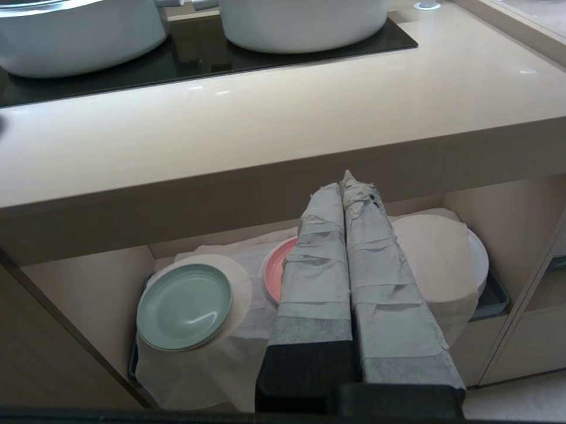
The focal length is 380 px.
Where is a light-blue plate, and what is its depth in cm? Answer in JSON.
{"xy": [184, 304], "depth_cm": 77.2}
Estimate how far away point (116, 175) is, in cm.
42.2
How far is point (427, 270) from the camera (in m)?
0.805
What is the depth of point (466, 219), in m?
0.916
